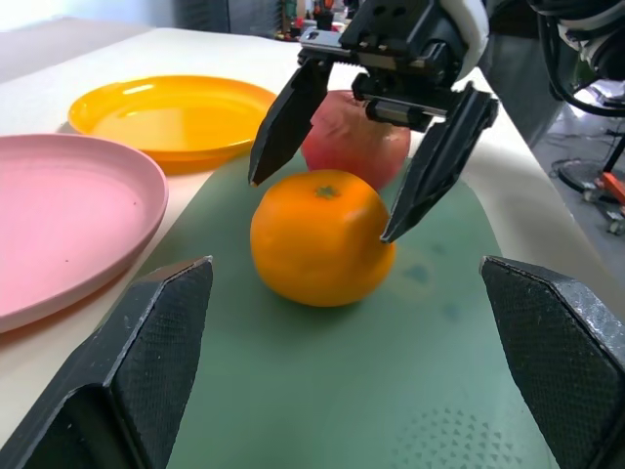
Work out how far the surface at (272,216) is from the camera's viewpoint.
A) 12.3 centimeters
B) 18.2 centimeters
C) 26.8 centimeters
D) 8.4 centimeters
B)

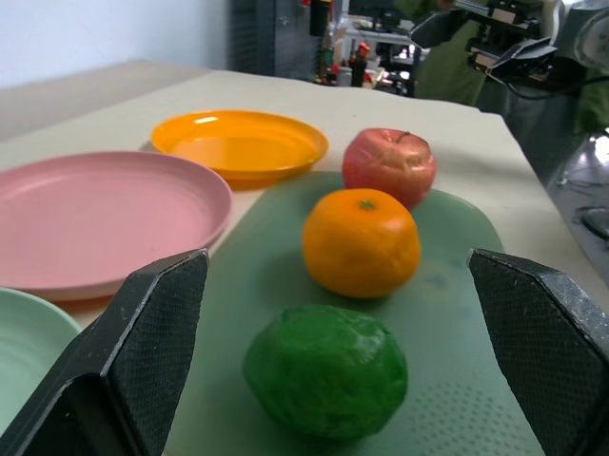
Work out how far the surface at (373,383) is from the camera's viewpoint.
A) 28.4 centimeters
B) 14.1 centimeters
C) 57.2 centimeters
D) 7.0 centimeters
B)

